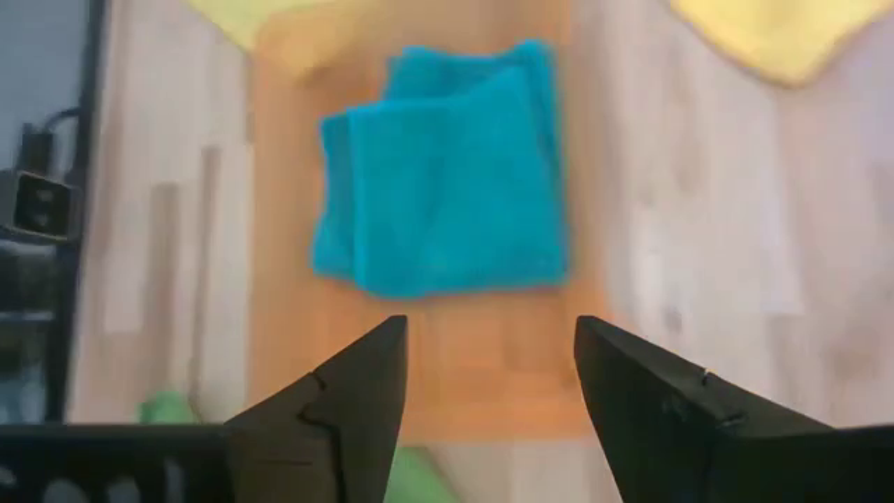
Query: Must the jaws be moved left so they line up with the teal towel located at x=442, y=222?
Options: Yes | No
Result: Yes
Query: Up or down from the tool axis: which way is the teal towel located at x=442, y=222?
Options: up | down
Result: down
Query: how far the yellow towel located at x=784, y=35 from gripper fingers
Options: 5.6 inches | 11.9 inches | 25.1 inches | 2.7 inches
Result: 11.9 inches
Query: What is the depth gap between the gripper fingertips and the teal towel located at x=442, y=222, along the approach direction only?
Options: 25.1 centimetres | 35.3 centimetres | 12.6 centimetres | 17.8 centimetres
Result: 17.8 centimetres
